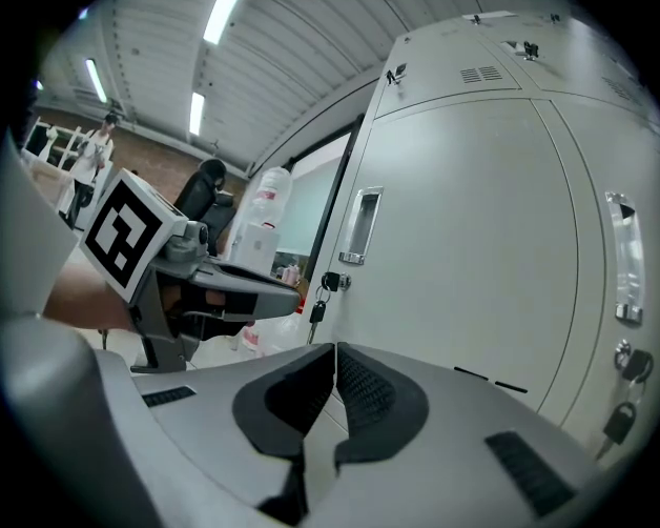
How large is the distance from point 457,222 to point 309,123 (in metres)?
2.832

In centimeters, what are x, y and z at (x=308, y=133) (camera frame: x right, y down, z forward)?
(-36.4, -213.1, 217.2)

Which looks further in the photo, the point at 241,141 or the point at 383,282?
the point at 241,141

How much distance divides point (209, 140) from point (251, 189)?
1795 millimetres

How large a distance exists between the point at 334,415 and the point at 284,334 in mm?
542

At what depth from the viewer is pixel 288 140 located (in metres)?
2.440

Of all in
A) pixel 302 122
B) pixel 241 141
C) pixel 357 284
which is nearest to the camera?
pixel 357 284

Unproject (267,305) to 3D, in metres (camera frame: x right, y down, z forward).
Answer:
(-0.057, 0.037, 0.137)

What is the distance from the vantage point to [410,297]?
0.470 ft

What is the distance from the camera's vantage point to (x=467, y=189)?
4.80 inches

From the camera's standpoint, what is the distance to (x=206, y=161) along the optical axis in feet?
2.516

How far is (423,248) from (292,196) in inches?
103.41

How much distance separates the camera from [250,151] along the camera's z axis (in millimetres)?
3323

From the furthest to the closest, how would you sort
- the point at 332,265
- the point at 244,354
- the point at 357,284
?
1. the point at 244,354
2. the point at 332,265
3. the point at 357,284

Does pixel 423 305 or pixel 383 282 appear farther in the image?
pixel 383 282

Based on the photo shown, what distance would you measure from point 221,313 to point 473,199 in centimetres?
25.1

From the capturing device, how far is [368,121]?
263 mm

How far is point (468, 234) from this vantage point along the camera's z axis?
0.382 ft

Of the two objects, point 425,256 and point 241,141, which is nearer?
point 425,256

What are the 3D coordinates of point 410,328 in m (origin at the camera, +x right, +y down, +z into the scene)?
(0.076, 0.061, 0.135)

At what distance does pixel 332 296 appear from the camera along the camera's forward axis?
21.4cm

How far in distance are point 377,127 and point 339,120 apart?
2308 mm

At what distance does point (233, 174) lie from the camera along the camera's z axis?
3795 mm
